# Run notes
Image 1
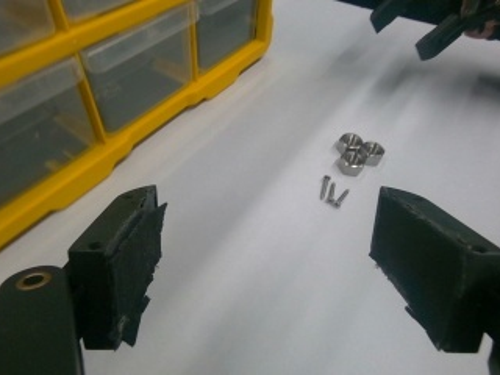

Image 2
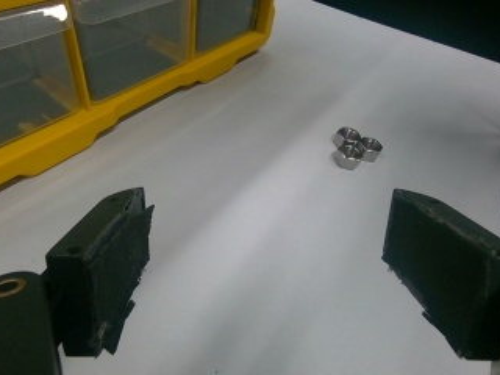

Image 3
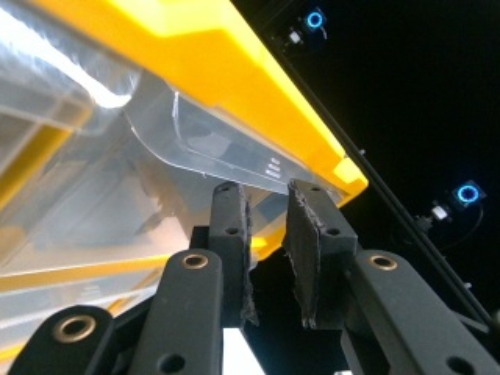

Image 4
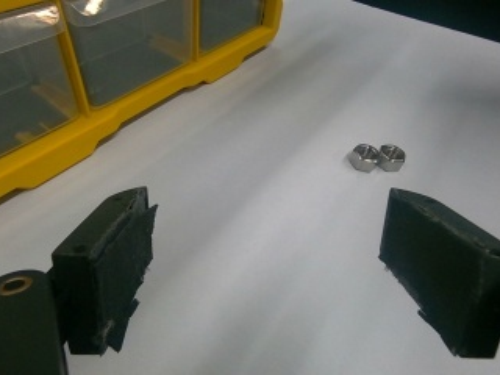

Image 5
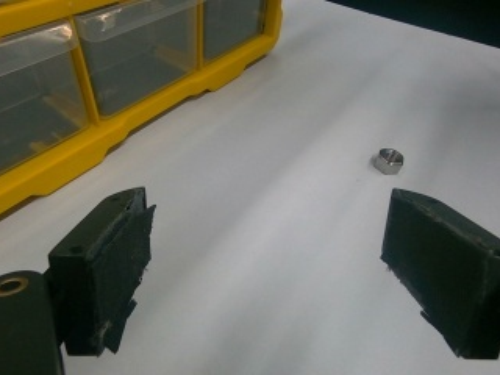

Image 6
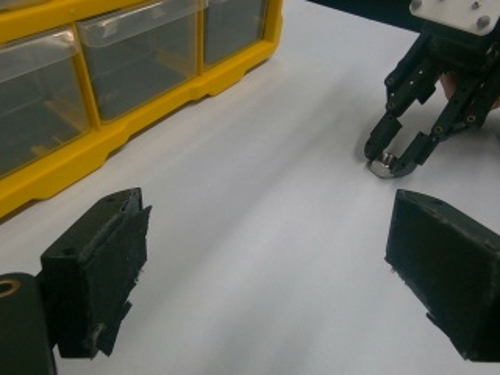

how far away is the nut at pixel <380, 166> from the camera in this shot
29.4 cm
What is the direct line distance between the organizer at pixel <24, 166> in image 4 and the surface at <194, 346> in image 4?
15.9 cm
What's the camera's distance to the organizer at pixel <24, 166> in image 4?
21.7 cm
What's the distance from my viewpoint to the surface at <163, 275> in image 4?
20.2 cm
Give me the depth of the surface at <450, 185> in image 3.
118.0 cm
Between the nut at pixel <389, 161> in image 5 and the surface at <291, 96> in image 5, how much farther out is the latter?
7.1 cm
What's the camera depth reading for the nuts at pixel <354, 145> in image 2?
30.8 cm
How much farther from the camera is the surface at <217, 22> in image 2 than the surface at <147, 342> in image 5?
16.4 cm
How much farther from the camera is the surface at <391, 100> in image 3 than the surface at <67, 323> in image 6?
121.4 cm
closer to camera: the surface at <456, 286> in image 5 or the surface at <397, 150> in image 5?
the surface at <456, 286> in image 5
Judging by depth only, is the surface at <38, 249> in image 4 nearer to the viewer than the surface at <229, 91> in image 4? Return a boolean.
true
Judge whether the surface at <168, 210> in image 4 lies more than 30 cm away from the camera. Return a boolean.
false
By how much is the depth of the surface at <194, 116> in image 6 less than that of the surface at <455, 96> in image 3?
84.6 cm
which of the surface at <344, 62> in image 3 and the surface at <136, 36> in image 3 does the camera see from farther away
the surface at <344, 62> in image 3
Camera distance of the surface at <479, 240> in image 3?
113.7 cm
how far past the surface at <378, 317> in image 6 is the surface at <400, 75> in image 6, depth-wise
7.7 cm
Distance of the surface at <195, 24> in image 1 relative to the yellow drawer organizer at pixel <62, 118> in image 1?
15.1 cm
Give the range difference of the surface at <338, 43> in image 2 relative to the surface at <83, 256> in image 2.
42.3 cm
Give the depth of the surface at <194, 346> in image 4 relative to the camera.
17.7 cm
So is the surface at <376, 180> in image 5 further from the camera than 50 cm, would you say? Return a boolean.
false
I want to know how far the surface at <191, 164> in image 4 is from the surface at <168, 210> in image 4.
4.7 cm
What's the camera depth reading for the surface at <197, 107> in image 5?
33.7 cm
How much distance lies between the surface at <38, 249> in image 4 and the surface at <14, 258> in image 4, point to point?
1.3 cm
